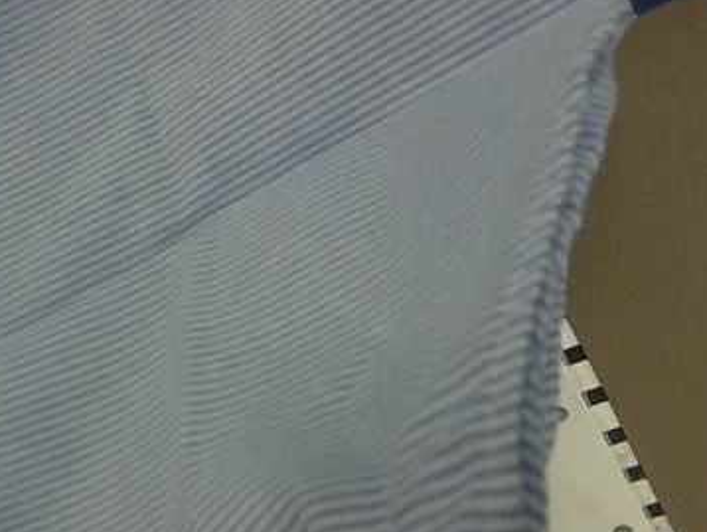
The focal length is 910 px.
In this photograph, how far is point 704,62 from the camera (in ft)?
0.899

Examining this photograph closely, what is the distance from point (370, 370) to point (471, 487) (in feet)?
0.134

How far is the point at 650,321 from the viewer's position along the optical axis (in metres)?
0.318

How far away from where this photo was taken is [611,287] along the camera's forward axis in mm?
313

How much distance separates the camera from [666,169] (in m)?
0.291

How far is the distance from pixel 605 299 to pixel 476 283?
0.162 metres

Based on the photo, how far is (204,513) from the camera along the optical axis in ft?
0.629

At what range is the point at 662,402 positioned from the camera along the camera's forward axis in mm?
331

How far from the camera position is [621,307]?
0.316 m

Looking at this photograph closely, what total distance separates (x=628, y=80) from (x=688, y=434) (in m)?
0.134

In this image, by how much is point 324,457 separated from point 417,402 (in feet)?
0.105

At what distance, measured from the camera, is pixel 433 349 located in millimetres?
164

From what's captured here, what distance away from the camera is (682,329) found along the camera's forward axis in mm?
318

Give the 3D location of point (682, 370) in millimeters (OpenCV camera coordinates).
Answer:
(113, 36, 326)

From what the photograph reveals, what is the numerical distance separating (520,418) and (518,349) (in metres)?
0.011

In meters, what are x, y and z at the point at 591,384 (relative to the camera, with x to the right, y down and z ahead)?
(0.083, 0.041, 0.329)

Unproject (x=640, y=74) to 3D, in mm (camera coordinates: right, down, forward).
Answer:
(86, -57, 276)
